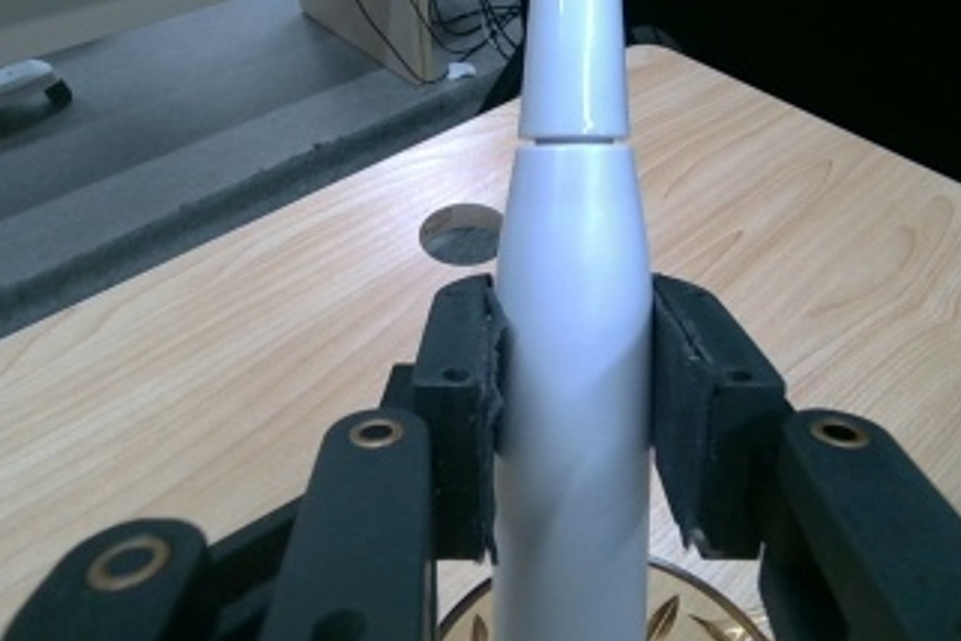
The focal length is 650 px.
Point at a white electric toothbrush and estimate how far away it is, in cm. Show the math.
Location: (576, 286)
Edge pixels: (498, 292), (650, 294)
Size in the image = sqrt((650 - 498)^2 + (294 - 292)^2) = 152 px
True size ≈ 2.2 cm
Depth = focal length * true size / size in the image = 650 * 2.2 / 152 = 9.4 cm
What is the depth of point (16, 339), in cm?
29.9
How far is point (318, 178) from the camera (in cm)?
131.0
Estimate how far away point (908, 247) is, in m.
0.340
